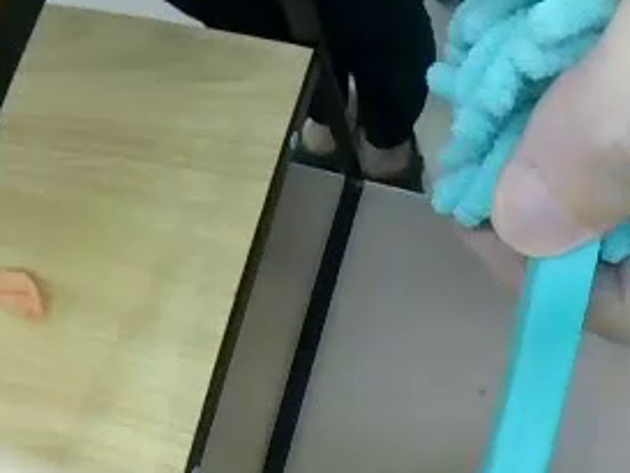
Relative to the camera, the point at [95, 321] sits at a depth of 31.2 centimetres.
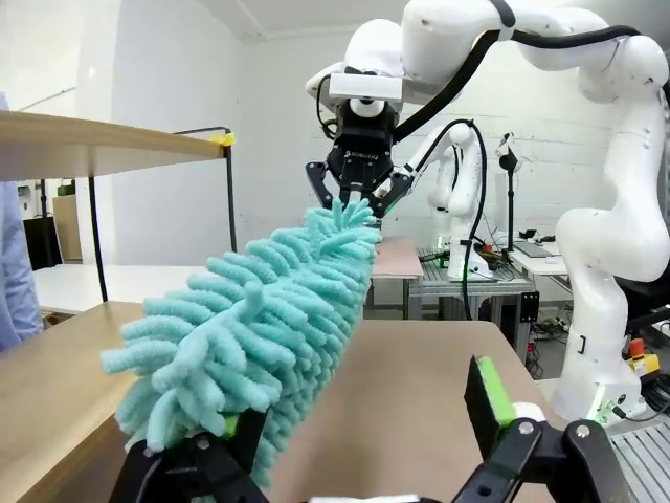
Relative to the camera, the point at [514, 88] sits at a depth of 280.9 centimetres.
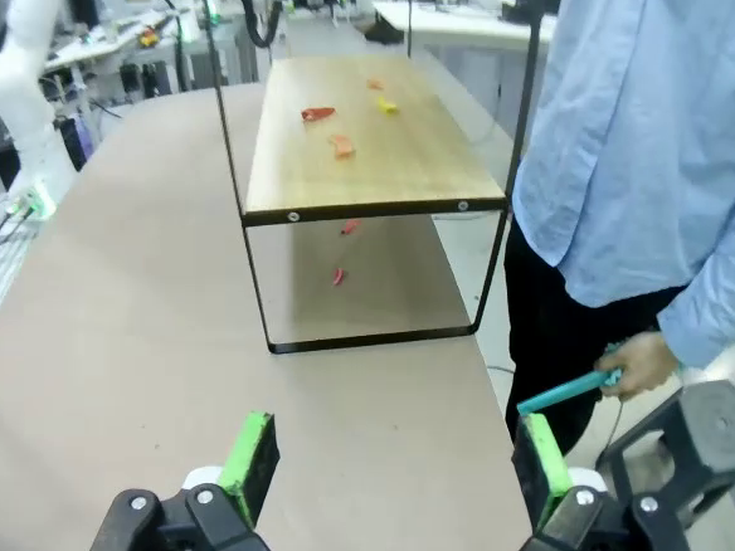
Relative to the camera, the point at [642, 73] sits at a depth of 35.7 centimetres.
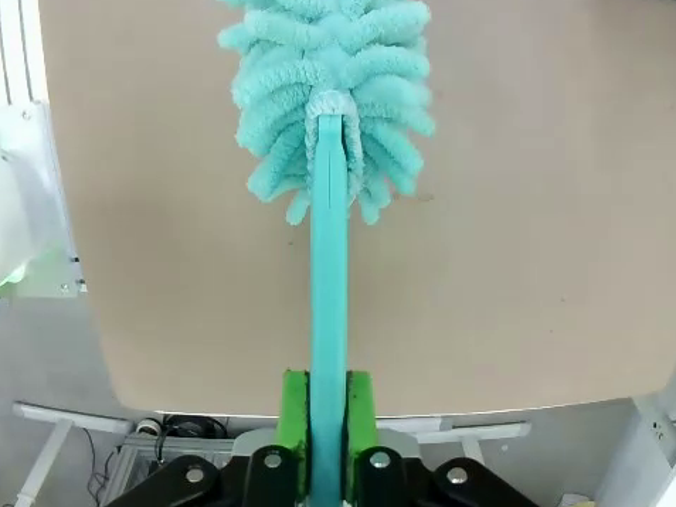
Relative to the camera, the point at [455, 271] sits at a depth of 40.7 centimetres.
